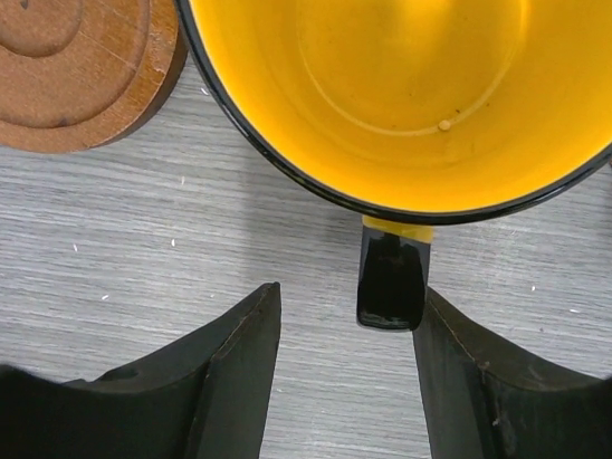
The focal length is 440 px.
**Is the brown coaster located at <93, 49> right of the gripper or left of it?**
Left.

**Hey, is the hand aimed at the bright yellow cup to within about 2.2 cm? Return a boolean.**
False

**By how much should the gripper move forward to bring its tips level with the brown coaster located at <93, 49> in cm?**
6.5 cm.

